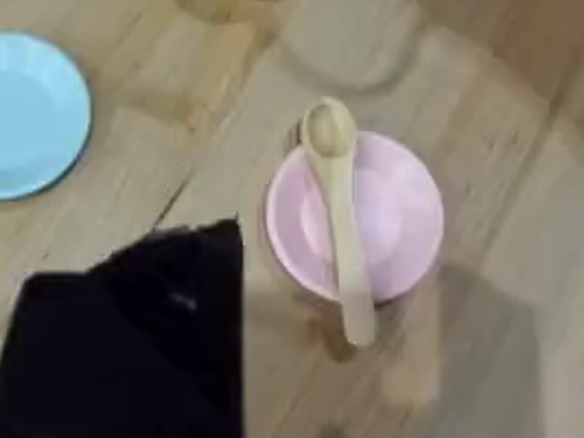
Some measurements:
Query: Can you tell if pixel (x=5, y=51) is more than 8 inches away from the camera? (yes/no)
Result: Yes.
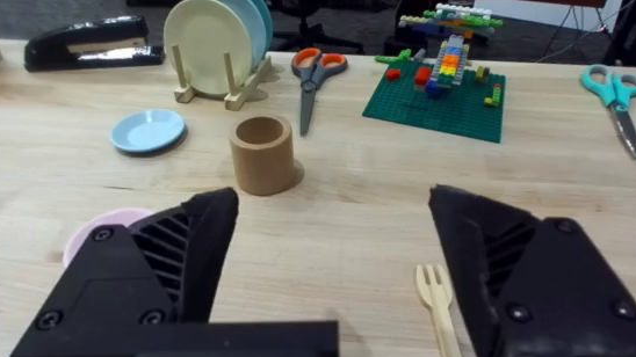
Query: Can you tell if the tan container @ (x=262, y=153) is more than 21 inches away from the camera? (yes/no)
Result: No.
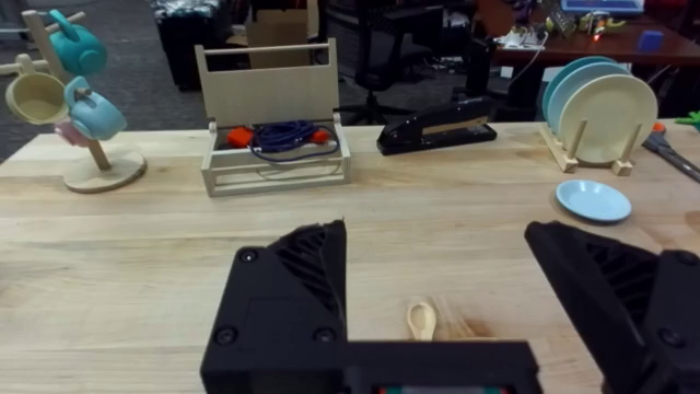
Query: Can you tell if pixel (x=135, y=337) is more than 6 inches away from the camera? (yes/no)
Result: Yes.
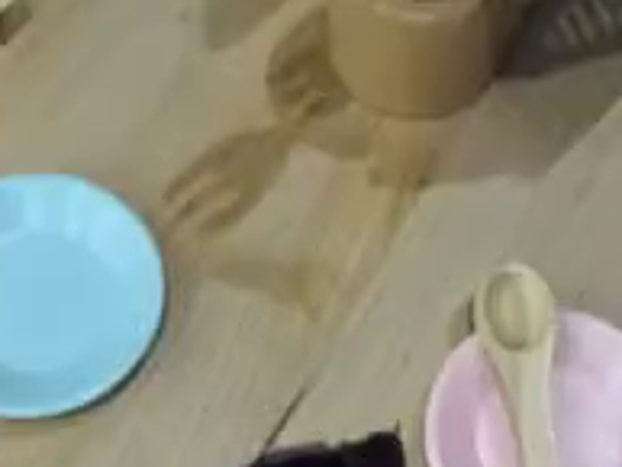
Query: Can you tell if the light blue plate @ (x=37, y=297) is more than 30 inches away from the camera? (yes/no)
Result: No.
